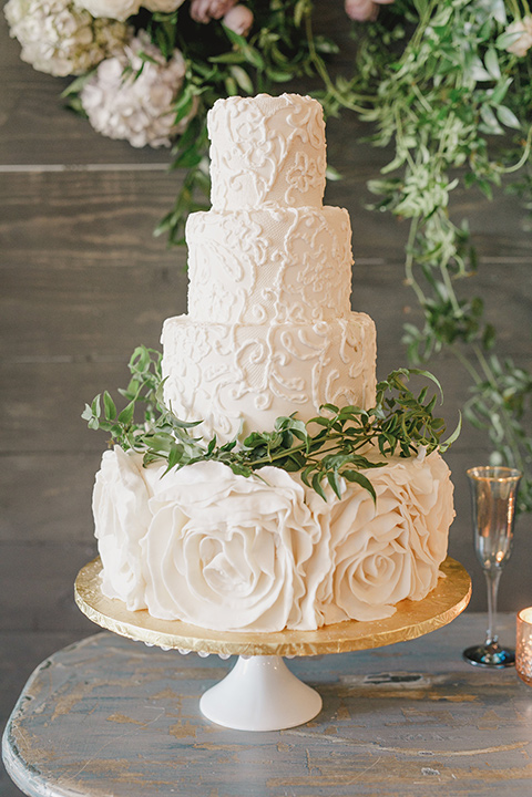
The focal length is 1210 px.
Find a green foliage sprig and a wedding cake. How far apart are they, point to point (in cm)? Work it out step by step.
Green foliage sprig: pixel (288, 436), depth: about 112.5 cm
Wedding cake: pixel (253, 382), depth: about 115.2 cm
Offset in the image plane: about 6.1 cm
Depth offset = 115.2 - 112.5 = 2.7 cm
Distance = sqrt(offset in the image plane^2 + depth offset^2) = sqrt(6.1^2 + 2.7^2) = 6.7 cm
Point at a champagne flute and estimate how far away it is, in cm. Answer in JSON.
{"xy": [492, 550], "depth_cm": 132.9}
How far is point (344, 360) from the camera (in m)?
1.17
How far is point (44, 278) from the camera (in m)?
1.68
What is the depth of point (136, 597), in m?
1.14
